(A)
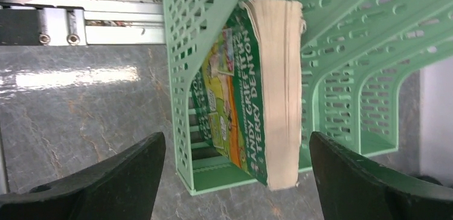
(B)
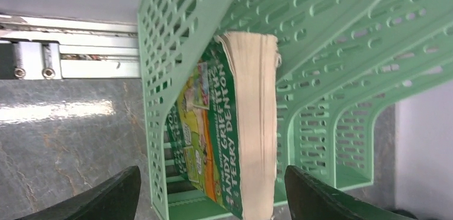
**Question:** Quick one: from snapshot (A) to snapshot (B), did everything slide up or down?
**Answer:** down

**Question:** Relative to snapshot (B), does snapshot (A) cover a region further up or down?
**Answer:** down

